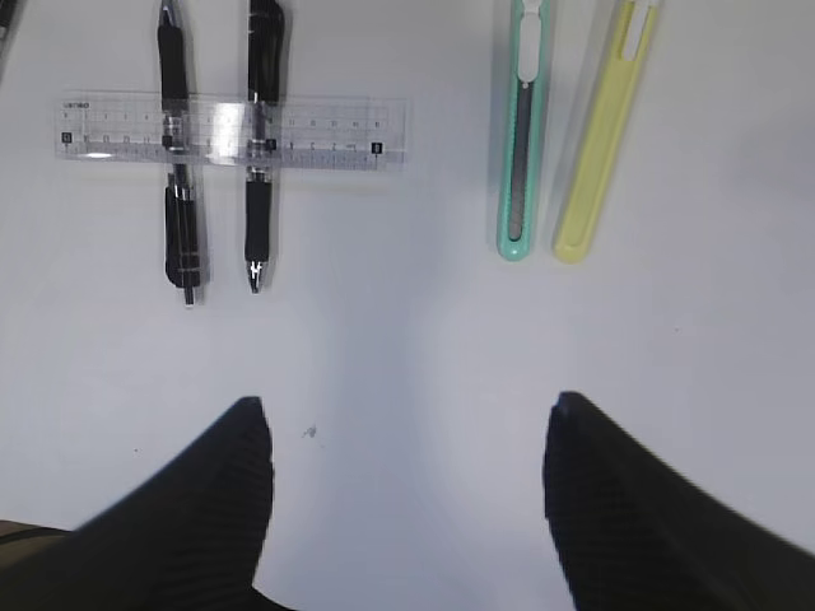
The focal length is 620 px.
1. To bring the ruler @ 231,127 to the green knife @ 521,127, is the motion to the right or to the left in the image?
right
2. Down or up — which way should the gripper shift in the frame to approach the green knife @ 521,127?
up
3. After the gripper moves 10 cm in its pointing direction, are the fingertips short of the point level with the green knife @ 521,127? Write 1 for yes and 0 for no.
1
